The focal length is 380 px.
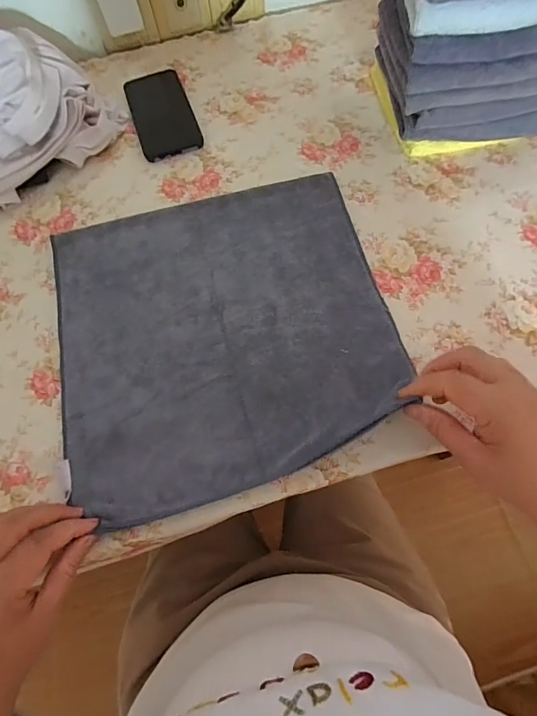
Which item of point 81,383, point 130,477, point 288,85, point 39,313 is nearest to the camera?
point 130,477

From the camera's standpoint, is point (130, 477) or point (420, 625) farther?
point (420, 625)

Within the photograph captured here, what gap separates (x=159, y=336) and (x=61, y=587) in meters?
0.230

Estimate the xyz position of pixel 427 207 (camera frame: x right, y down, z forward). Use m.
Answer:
(0.186, -0.175, 0.448)

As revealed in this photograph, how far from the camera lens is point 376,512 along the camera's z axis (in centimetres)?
55.3

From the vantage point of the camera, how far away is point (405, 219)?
443 mm

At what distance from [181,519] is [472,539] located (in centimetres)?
92.3

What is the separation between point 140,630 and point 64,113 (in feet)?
2.113

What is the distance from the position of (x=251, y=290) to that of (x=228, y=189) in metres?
0.155

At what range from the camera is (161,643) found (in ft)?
1.443

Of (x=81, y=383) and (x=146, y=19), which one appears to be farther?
(x=146, y=19)

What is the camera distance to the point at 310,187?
457 millimetres

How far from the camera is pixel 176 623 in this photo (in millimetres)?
446

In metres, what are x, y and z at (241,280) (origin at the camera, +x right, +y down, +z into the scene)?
(-0.029, -0.085, 0.420)

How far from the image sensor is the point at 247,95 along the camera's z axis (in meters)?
0.536

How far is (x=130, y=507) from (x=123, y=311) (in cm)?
20.0

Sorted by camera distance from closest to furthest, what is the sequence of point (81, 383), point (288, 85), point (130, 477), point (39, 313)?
point (130, 477)
point (81, 383)
point (39, 313)
point (288, 85)

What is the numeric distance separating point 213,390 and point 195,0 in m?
0.602

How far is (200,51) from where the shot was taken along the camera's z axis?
590 millimetres

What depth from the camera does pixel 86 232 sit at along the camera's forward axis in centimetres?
45.4

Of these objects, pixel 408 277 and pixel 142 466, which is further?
pixel 408 277

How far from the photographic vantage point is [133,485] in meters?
0.345

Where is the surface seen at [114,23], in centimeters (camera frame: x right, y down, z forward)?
(-21.8, -47.5, 54.5)
